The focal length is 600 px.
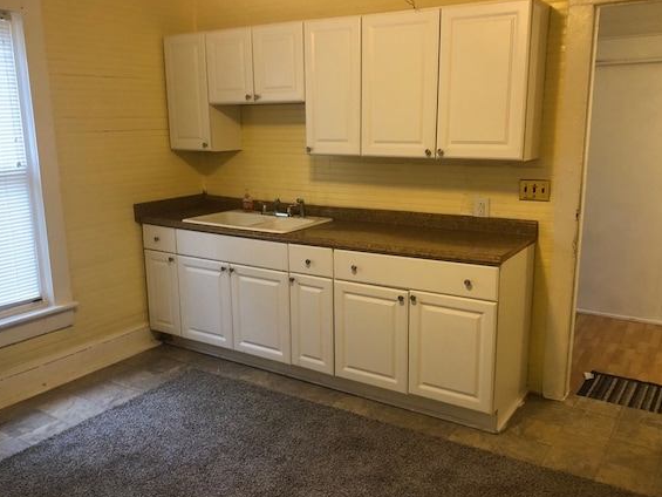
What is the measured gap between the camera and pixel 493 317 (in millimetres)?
2714

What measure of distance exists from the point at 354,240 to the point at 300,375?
930 millimetres

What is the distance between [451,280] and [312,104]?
128 cm

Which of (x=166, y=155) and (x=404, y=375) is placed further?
(x=166, y=155)

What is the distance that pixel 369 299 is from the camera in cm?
306

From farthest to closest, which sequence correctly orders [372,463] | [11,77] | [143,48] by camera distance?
[143,48] > [11,77] > [372,463]

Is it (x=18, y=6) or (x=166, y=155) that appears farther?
(x=166, y=155)

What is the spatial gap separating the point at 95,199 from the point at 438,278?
6.96ft

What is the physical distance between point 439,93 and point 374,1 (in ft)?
2.65

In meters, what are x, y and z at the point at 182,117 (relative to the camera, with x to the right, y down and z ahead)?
(-0.97, -0.85, 3.94)

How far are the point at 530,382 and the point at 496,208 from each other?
980mm

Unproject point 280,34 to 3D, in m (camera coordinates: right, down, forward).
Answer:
(-0.28, -1.20, 3.42)

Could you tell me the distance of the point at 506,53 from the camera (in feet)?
9.04

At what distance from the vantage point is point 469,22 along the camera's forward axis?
281cm

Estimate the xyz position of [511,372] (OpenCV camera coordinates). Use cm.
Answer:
(91, 62, 302)

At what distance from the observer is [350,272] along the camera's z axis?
3.09 metres

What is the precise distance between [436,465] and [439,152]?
1476mm

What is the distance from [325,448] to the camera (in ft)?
9.03

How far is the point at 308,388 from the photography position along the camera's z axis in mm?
3389

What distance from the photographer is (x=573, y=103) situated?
2917 millimetres

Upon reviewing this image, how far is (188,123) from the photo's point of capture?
3.93 metres

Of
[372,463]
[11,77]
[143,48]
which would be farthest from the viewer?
[143,48]
